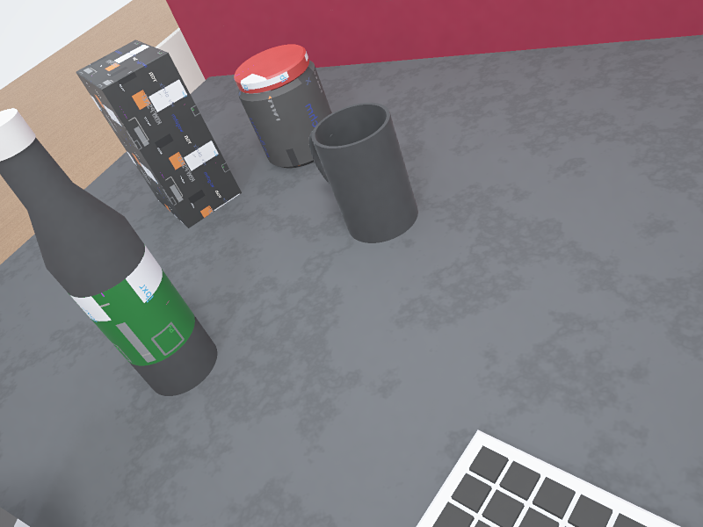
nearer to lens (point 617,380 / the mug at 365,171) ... point 617,380
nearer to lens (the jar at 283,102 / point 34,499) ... point 34,499
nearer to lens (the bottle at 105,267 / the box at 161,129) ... the bottle
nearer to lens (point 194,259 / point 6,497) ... point 6,497
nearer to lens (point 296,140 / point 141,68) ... point 141,68
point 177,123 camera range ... 58.7cm
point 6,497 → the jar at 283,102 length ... 42.3cm
